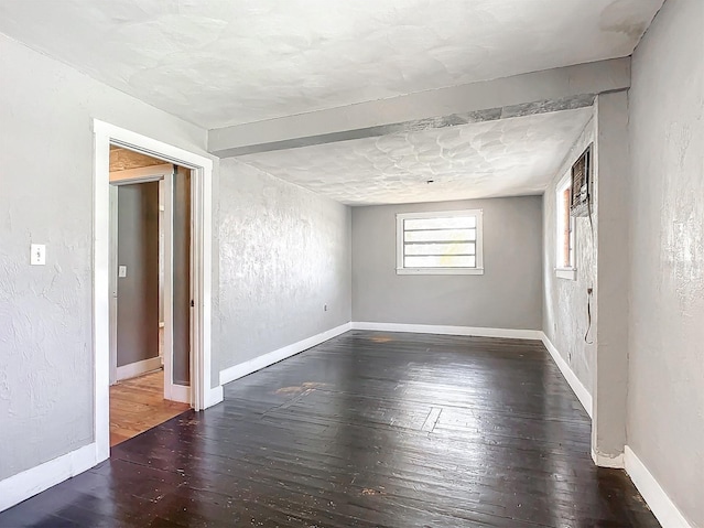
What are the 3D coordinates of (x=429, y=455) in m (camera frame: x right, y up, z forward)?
(0.49, -1.20, 2.54)

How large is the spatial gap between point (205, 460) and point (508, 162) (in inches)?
153

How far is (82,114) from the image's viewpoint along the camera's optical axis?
2.40m

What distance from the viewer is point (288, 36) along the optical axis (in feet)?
6.61

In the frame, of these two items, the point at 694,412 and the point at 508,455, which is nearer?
the point at 694,412

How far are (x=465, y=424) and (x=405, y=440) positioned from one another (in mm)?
545

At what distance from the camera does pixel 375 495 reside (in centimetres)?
211

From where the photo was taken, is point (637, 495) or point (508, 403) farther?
point (508, 403)

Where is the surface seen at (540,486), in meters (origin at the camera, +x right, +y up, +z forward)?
(1.02, -1.20, 2.19)

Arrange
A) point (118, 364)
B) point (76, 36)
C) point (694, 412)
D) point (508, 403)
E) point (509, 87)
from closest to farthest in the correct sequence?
point (694, 412) → point (76, 36) → point (509, 87) → point (508, 403) → point (118, 364)

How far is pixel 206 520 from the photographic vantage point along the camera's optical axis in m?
1.90

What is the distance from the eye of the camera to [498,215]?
21.6 feet

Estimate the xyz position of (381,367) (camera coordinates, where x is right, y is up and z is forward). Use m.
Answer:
(0.35, -1.20, 4.69)

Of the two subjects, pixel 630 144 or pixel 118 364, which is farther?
pixel 118 364

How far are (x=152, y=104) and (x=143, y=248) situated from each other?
7.82 feet

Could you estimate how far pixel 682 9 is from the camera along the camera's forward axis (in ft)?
5.35

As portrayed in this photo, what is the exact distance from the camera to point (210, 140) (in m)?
3.38

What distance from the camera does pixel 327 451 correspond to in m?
2.61

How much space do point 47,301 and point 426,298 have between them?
5635 mm

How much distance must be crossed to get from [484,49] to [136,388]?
13.7 feet

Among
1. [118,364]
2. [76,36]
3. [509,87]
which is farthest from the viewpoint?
[118,364]

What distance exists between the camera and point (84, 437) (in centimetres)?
239

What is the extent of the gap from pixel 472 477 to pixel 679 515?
92cm
